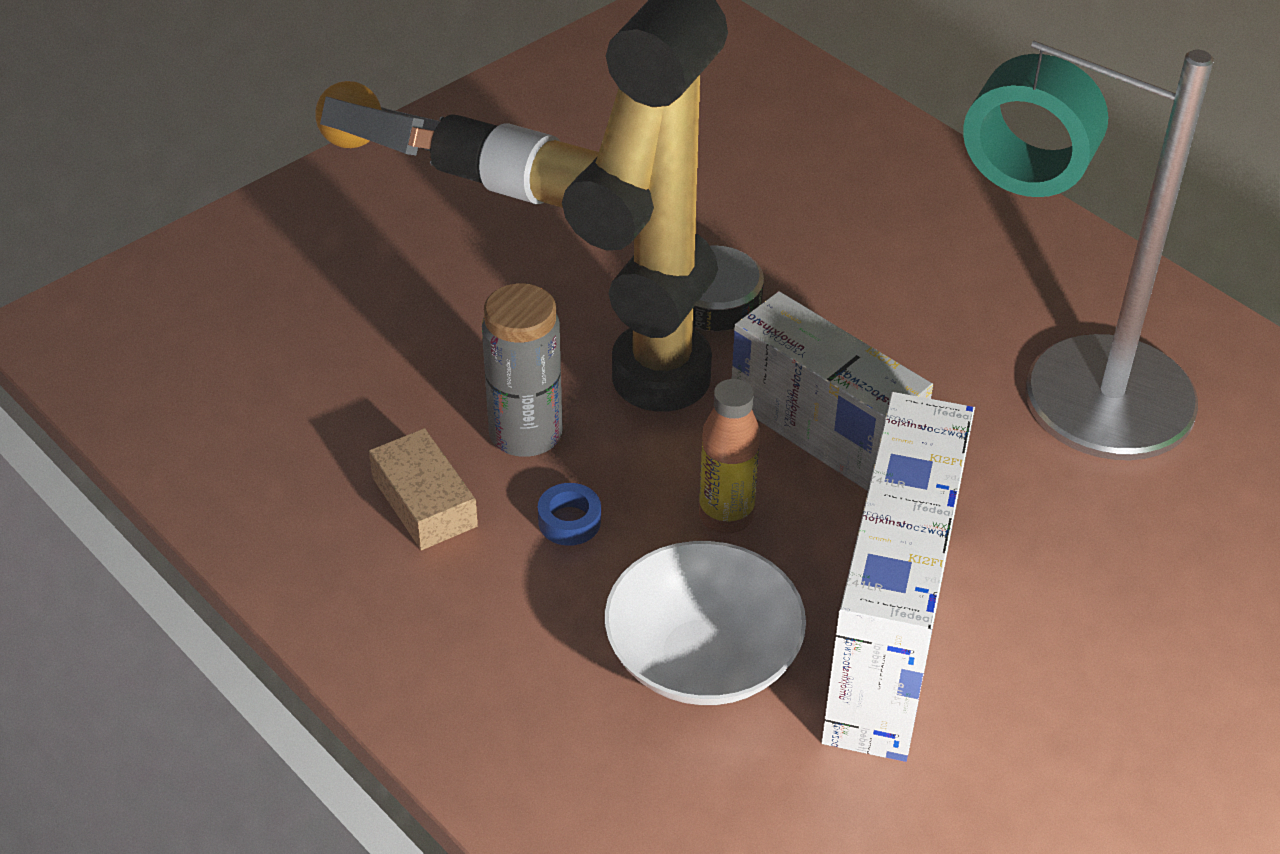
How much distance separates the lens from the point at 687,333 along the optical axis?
1619mm

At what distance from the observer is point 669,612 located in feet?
4.885

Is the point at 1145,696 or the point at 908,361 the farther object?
the point at 908,361

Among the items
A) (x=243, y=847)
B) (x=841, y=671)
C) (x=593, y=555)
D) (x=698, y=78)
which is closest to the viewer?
(x=243, y=847)

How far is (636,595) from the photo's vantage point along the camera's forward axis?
1477mm

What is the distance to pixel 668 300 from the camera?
155.5 cm

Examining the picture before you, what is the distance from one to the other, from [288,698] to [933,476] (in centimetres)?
124.5

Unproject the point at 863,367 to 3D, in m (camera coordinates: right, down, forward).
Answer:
(0.180, -0.048, 1.557)

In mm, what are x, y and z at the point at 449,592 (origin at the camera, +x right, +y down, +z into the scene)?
(-149, 129, 1510)

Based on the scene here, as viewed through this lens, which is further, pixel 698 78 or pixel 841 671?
pixel 698 78

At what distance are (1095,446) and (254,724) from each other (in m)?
0.838

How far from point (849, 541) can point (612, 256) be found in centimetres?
39.7

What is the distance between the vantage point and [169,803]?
128.7cm

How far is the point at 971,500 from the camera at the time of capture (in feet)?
5.192

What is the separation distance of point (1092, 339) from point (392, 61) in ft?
6.333

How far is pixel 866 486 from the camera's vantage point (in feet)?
5.201

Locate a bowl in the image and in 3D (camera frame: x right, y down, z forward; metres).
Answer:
(705, 622), at (0.050, 0.151, 1.486)

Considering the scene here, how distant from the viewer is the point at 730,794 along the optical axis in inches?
54.44

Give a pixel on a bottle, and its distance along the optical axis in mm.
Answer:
(729, 459), 1492 mm
